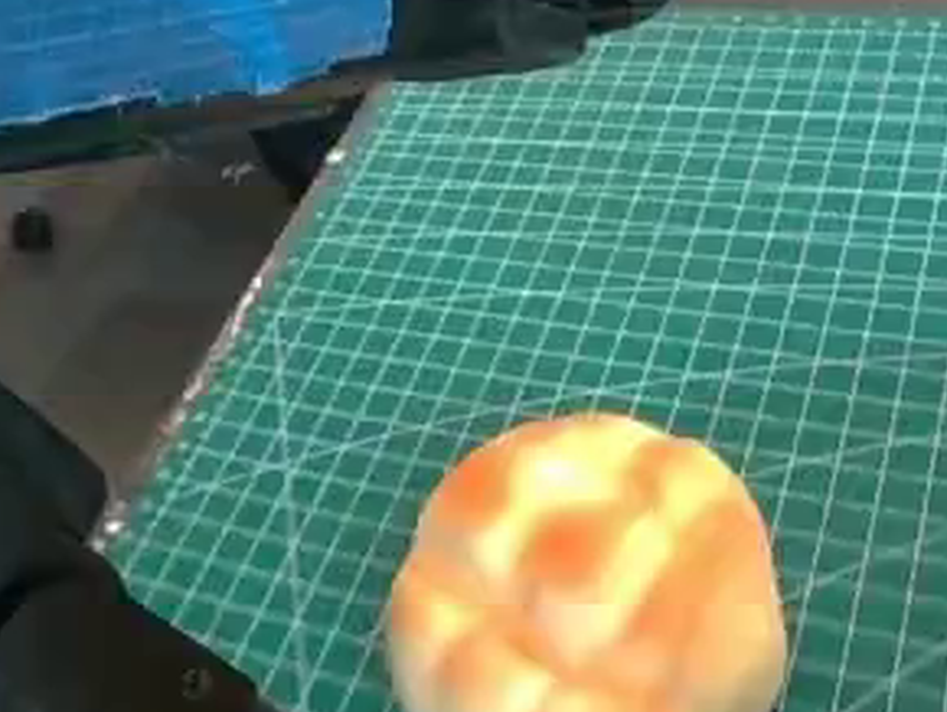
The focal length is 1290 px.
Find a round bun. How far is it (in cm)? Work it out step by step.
Position in the image: (582, 618)
Opposite edges: (391, 658), (773, 573)
Size in pixels = √((773 − 391)² + (658 − 573)²) = 391 px
Actual size ≈ 7.3 cm
Depth = focal length × actual size / size in pixels = 1290 × 7.3 / 391 = 24.1 cm
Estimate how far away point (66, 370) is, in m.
1.40
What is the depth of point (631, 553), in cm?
22.9
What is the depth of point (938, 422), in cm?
28.4
